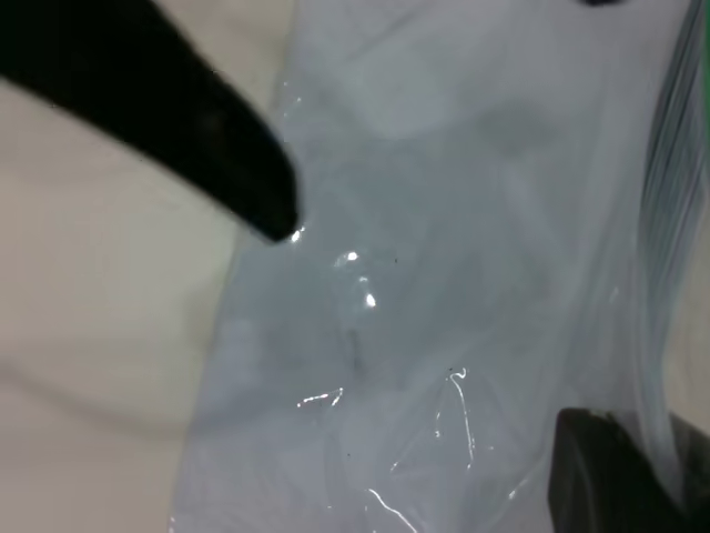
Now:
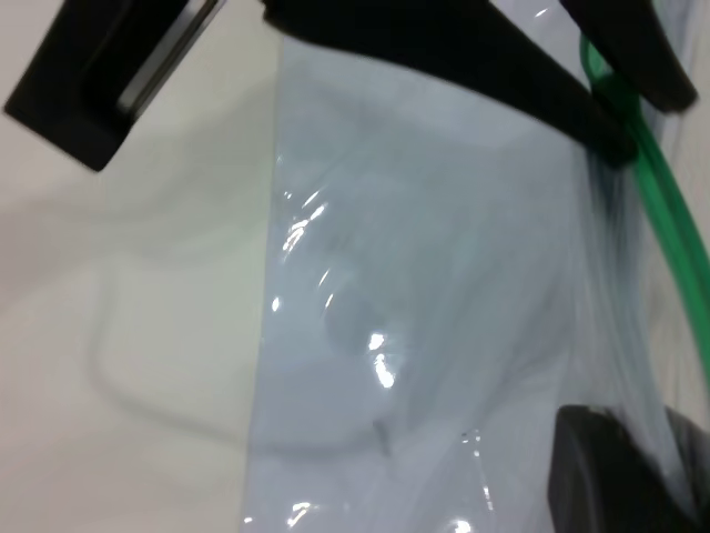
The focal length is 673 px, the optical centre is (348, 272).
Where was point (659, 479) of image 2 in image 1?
on the gripper
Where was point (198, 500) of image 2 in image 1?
[130, 466]
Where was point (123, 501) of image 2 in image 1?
[45, 460]
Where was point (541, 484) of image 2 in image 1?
[511, 480]
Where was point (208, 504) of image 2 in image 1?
[141, 471]
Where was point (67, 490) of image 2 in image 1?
out of view
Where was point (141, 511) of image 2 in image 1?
[65, 473]
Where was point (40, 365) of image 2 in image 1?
out of view
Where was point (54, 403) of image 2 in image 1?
out of view
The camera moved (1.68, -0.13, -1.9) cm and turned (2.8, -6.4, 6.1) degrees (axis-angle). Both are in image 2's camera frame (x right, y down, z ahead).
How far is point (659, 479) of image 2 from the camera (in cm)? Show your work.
Match in image 1: it moves with the camera, so can't triangulate
Depth ≈ 11.6 cm
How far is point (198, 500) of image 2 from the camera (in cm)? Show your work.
Match in image 1: (130, 466)
Lens distortion: small
With the camera's turn undone = (130, 466) rotated by (-2.8, 6.4, -6.1) degrees = (231, 514)
Parallax in x = 231 − 198 = 33 px
Pixels from centre = 231 − 348 = -117 px
Depth = (focal length × move right − pixels from centre × move ahead) / parallax = (673 × 1.68 − (-117) × (-1.9)) / 33 = (1130.64 − 222.3) / 33 = 908.34 / 33 = 27.5 cm
